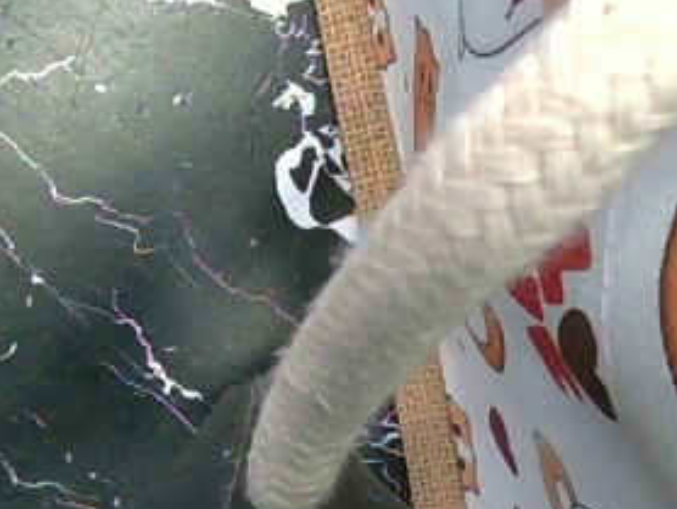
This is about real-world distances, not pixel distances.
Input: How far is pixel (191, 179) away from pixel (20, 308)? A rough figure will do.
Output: about 5 cm
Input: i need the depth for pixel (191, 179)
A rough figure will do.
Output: about 23 cm
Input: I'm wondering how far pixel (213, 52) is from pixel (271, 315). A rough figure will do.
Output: about 6 cm
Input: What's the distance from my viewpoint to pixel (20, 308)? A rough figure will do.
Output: about 22 cm
